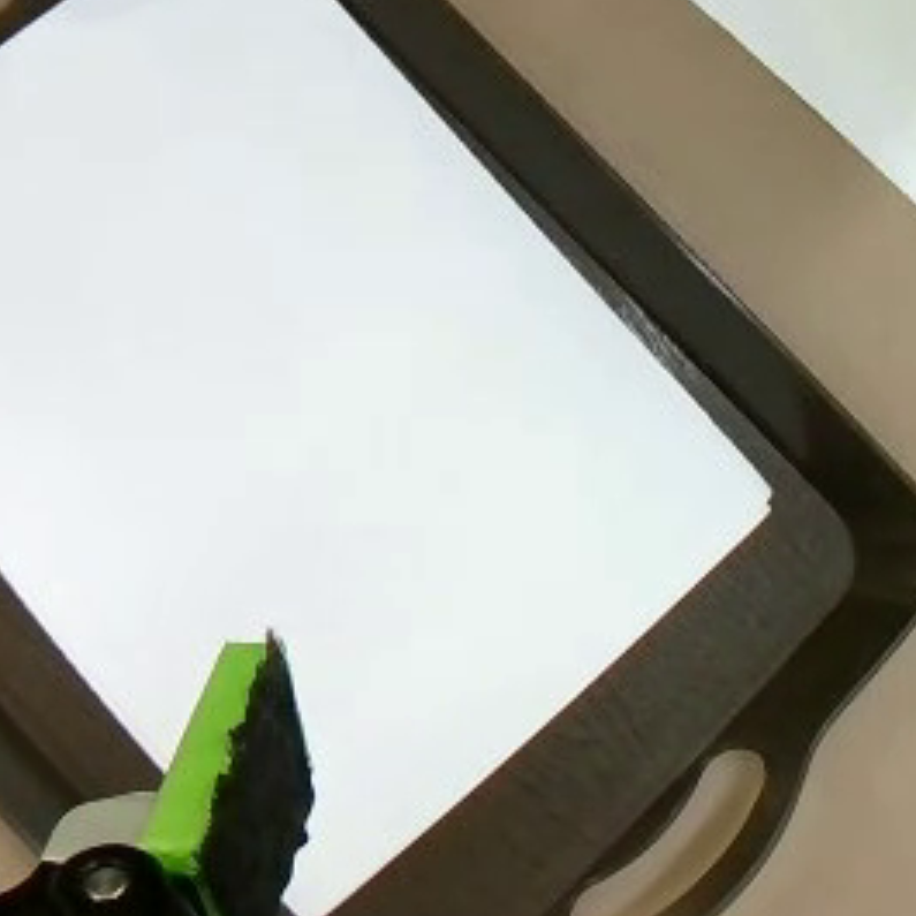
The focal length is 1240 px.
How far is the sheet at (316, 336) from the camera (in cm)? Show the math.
Actual size ≈ 21.3 cm
Edge pixels: (24, 596), (492, 181)
Size in the image = √((492 − 24)² + (596 − 181)²) = 625 px
Distance = focal length × actual size / size in the image = 1240 × 21.3 / 625 = 42.3 cm
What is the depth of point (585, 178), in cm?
42.5
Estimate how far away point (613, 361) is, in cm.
42.8
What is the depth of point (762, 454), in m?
0.433
